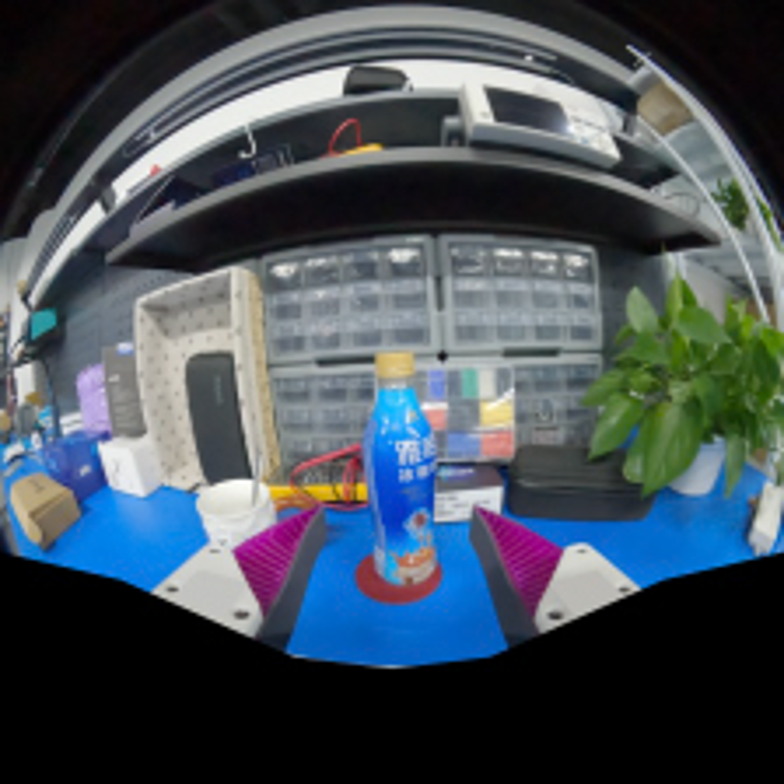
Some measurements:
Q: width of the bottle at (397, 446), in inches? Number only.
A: 2.0
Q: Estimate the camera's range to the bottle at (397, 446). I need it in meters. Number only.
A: 0.223
